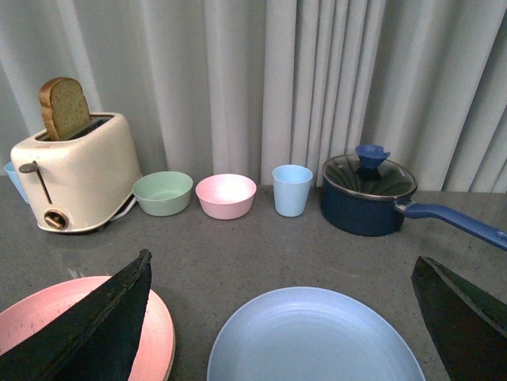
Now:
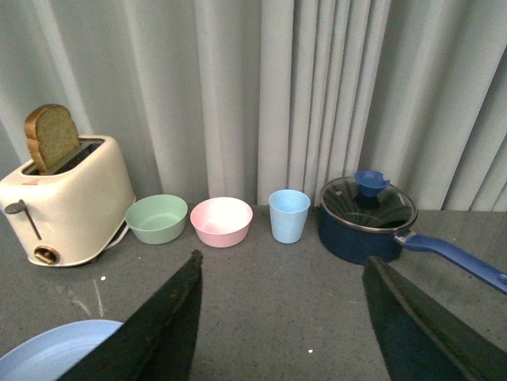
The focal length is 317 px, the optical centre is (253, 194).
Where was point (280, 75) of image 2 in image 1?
[284, 50]
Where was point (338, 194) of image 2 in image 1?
[340, 167]
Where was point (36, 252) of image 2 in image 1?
[46, 215]
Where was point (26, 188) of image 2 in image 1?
[39, 150]
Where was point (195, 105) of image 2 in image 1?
[202, 83]
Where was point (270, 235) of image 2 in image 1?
[273, 209]
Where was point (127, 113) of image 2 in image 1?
[136, 91]
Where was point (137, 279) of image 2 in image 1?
[143, 245]
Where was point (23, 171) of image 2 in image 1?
[36, 138]
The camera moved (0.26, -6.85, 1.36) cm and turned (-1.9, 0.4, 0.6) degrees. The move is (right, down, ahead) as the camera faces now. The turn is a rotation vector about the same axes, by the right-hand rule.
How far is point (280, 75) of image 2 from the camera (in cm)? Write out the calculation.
Match in image 1: (284, 50)
Lens distortion: small
Corrected for the turn = (284, 50) rotated by (1.9, -0.4, -0.6) degrees = (281, 37)
Shift in y = 37 - 75 = -38 px
Pixels from centre = 37 - 194 = -157 px
Depth = (focal length × move down - pixels from centre × move ahead) / shift = (317 × (-6.85) - (-157) × 1.36) / (-38) = (-2171.45 - (-213.52)) / (-38) = -1957.93 / (-38) = 51.5 cm
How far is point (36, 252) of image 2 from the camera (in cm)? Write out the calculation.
Match in image 1: (46, 215)
Lens distortion: small
Corrected for the turn = (46, 215) rotated by (1.9, -0.4, -0.6) degrees = (43, 207)
Shift in y = 207 - 252 = -45 px
Pixels from centre = 207 - 194 = 13 px
Depth = (focal length × move down - pixels from centre × move ahead) / shift = (317 × (-6.85) - 13 × 1.36) / (-45) = (-2171.45 - 17.68) / (-45) = -2189.13 / (-45) = 48.6 cm
